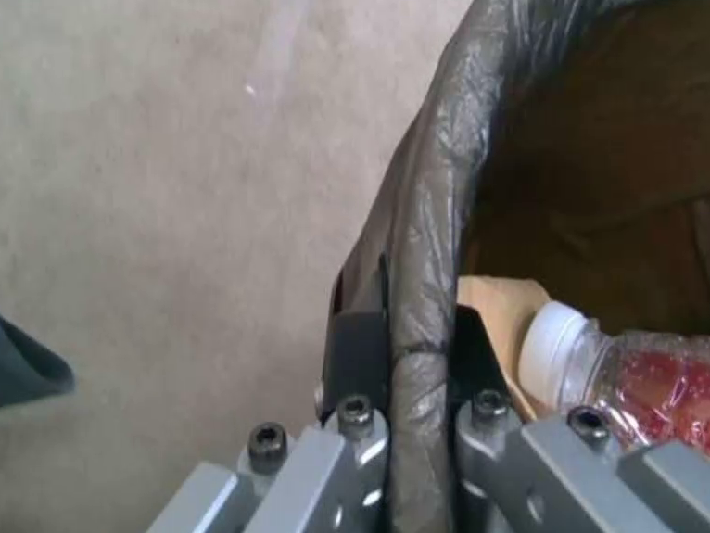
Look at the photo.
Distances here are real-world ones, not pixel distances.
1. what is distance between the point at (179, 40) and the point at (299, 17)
Best guess: 17.1 centimetres.
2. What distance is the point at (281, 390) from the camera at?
The point at (281, 390) sits about 45.4 centimetres away.
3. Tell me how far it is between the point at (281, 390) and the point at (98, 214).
Roughly 25.7 centimetres in a straight line.
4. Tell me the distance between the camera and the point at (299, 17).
Its depth is about 66.6 centimetres.
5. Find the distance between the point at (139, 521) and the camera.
The camera is 39.8 centimetres from the point at (139, 521).
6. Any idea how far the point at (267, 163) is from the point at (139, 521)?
32.1 centimetres
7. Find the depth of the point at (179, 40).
61.7 centimetres.
